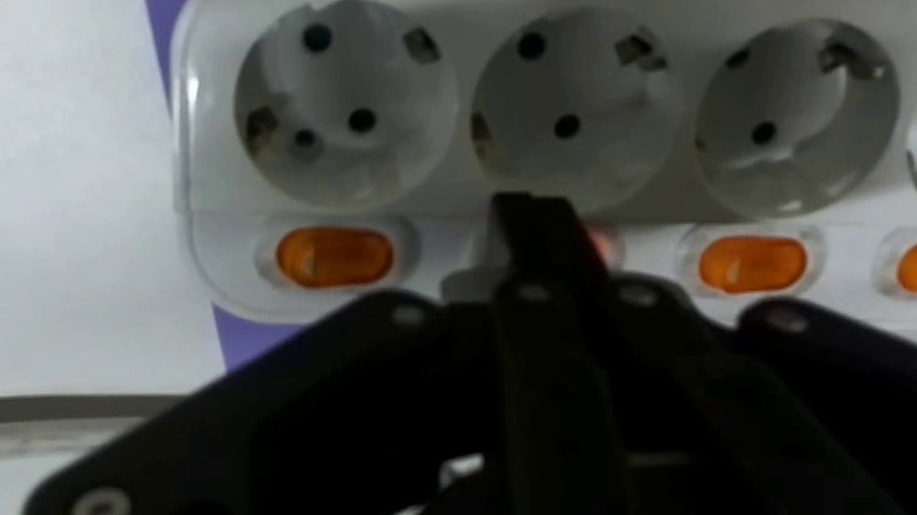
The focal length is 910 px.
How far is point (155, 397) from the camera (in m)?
0.226
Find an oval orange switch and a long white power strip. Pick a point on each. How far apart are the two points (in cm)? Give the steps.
Oval orange switch: pixel (331, 257), depth ≈ 17.0 cm
Long white power strip: pixel (860, 108), depth ≈ 17.9 cm
Gap across the image ≈ 10.7 cm
Depth gap = 17.9 - 17.0 = 0.9 cm
Distance = √(gap across the image² + depth gap²) = √(10.7² + 0.9²) = 10.7 cm
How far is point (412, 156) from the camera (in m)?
0.170
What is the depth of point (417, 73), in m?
0.167
